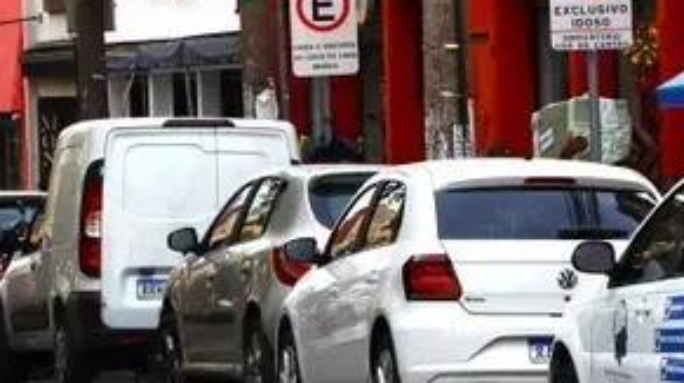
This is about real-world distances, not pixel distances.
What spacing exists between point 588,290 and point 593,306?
29 cm

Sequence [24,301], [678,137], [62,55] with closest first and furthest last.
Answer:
[24,301] < [678,137] < [62,55]

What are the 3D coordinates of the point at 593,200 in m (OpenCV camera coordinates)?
(1.30, 0.05, 18.91)

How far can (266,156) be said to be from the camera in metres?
25.7

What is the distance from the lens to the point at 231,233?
75.9 ft

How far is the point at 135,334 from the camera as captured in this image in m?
25.8

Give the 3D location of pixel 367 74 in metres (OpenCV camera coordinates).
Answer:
(0.33, -1.49, 46.38)

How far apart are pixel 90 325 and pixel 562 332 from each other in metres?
9.81

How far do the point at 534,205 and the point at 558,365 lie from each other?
7.89 ft

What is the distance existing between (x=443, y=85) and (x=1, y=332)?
4016 millimetres

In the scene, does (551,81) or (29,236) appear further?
(551,81)

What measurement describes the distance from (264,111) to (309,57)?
3.75 metres

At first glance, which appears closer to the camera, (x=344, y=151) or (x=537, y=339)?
(x=537, y=339)

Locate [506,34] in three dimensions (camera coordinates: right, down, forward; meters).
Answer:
(1.79, -1.72, 39.95)

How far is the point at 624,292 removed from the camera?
1570 centimetres

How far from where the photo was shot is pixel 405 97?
44282 millimetres

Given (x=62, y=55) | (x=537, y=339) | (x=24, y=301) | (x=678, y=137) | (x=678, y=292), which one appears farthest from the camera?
(x=62, y=55)

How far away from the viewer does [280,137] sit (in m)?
25.8

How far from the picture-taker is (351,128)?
47.2 m

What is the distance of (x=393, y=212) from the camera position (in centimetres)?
1936

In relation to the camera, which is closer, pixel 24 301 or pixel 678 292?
pixel 678 292

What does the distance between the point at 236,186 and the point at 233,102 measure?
27.2m

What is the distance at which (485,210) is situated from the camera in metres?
18.9
